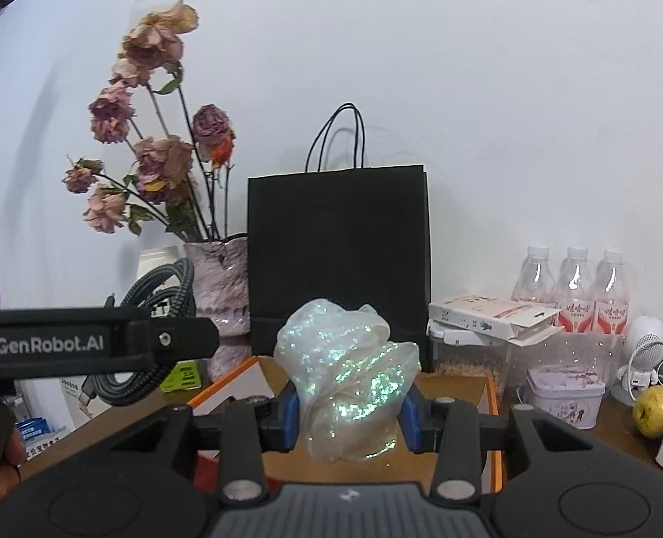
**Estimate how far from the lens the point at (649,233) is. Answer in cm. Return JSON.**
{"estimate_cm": 39.9}

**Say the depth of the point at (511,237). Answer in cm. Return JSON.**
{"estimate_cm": 48.7}

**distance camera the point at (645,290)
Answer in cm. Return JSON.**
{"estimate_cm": 41.3}

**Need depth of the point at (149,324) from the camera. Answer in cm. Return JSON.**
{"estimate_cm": 11.1}

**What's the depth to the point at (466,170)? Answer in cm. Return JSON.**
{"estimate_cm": 49.5}

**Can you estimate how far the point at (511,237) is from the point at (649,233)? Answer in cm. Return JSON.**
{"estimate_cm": 24.2}

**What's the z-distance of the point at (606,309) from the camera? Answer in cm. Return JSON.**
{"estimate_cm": 40.5}

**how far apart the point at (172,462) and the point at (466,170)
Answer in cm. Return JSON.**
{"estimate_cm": 52.4}

